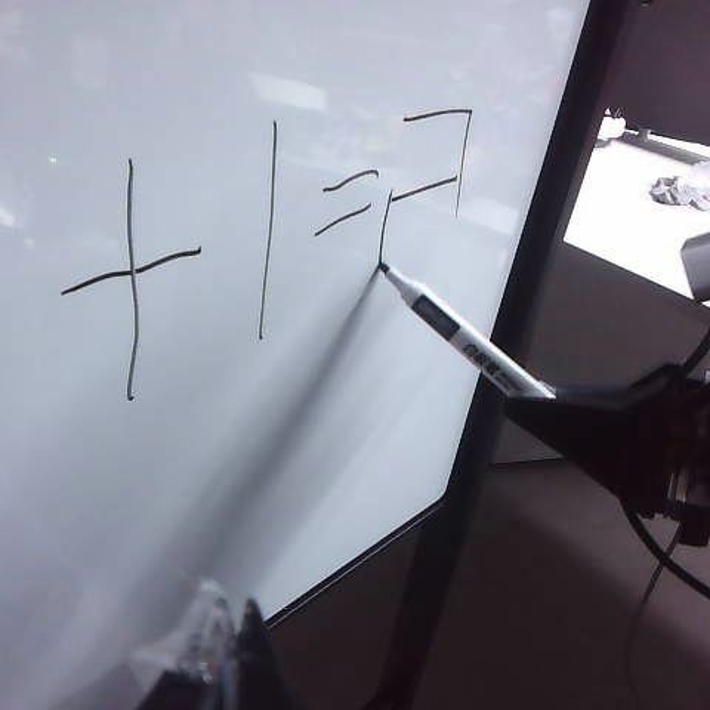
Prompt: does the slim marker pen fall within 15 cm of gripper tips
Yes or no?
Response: no

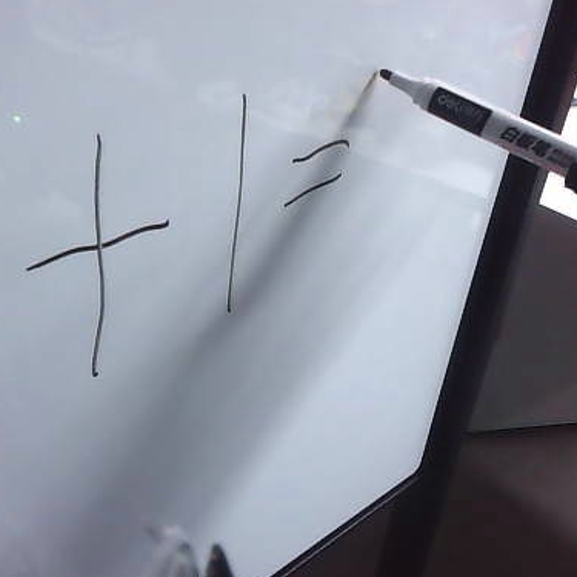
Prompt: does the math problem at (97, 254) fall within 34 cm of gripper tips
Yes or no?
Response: yes

